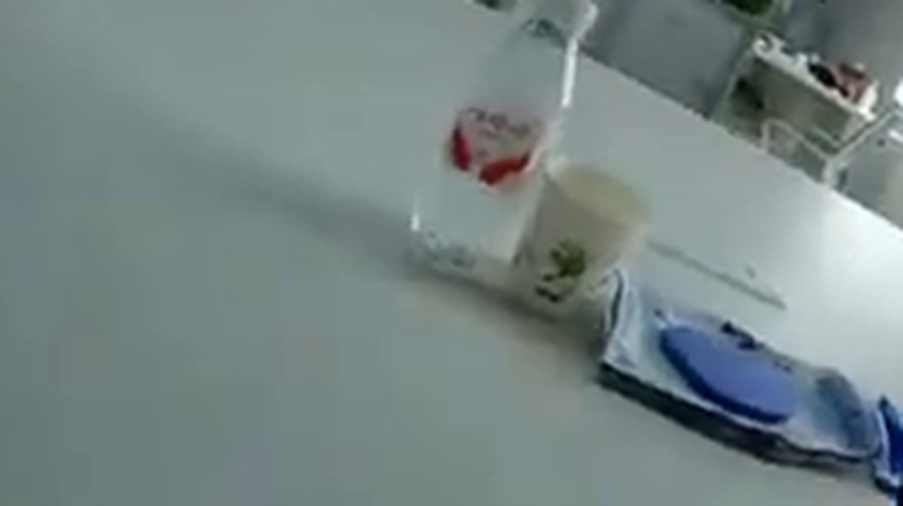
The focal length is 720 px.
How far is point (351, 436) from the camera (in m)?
0.279
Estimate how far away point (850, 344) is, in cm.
62.9
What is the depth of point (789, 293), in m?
0.666
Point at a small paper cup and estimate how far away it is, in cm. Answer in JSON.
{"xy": [592, 219], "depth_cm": 39.3}
